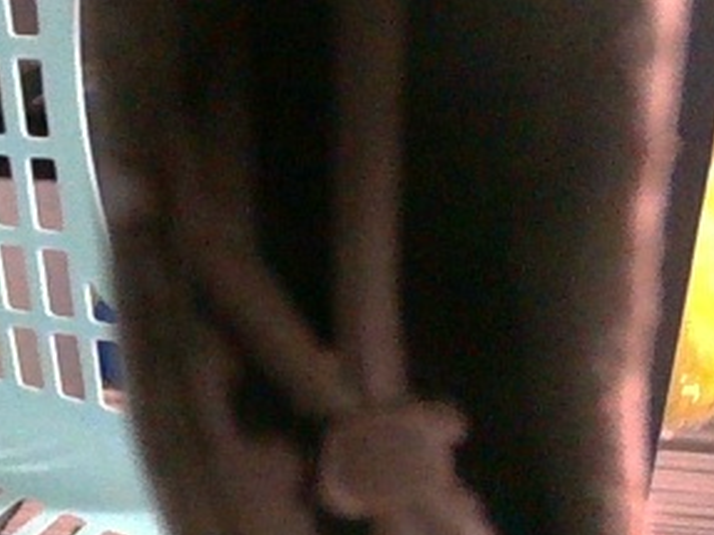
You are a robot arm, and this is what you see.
Q: Distance of the spot at x=28, y=523 from the lens, in centimeters? Leave out the unit.
A: 26.7
Q: distance camera the spot at x=33, y=493
(Unit: centimeters) Leave out the unit.
A: 27.8
Q: Let me know whether the spot at x=28, y=454 is farther from the camera than 60cm. Write 1 for yes and 0 for no.
A: 0
Q: Say how far the spot at x=28, y=454 is from the spot at x=33, y=493. (Unit: centimeters) Leave out the unit.
A: 1.8
Q: How far from the camera would you say the spot at x=63, y=354 is, in centimeters? Leave out the unit.
A: 29.5
Q: So how far is the spot at x=63, y=354 from the spot at x=55, y=359, in centimeters? Leave out the unit.
A: 0.3
Q: The spot at x=55, y=359 — depth, in centimeters? Leave out the unit.
A: 29.3
